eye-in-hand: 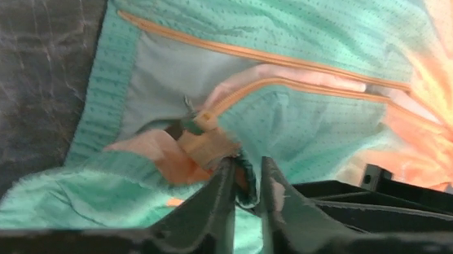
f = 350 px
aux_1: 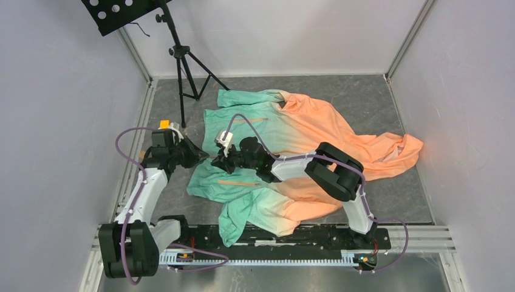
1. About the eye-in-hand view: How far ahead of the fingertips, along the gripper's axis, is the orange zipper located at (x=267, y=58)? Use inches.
4.6 inches.
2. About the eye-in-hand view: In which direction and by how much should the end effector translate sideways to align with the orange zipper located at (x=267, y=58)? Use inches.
0.6 inches right.
